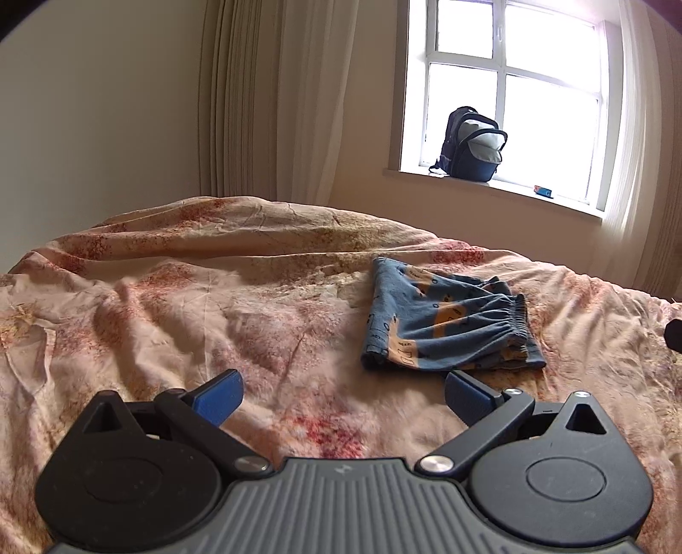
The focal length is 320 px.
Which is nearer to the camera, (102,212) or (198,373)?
(198,373)

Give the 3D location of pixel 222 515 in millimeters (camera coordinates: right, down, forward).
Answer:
(-22, 39, 44)

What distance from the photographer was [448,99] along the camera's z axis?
1.97 meters

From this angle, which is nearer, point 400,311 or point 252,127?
point 400,311

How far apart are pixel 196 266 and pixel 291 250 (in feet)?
0.55

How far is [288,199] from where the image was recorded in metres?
1.90

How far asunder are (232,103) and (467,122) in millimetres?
1448

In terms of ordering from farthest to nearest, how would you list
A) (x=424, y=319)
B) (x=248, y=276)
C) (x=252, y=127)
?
1. (x=252, y=127)
2. (x=248, y=276)
3. (x=424, y=319)

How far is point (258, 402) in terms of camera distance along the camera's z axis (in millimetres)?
278

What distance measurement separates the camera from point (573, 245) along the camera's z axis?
56.70 inches

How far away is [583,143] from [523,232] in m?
1.16

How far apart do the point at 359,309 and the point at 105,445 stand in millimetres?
380

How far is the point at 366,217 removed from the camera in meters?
0.62

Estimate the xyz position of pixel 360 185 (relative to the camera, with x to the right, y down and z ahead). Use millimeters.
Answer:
(91, -645, 1772)

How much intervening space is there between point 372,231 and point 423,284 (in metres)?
0.20

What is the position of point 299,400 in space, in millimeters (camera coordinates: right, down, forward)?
(-42, 95, 278)

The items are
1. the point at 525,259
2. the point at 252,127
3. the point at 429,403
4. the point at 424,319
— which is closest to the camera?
the point at 429,403

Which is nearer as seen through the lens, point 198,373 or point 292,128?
point 198,373

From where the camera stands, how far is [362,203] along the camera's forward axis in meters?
1.81

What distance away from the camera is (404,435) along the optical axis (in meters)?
0.25

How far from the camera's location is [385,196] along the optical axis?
1.75m

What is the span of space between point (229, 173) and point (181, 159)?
0.37 metres

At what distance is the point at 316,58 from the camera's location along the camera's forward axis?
4.623ft
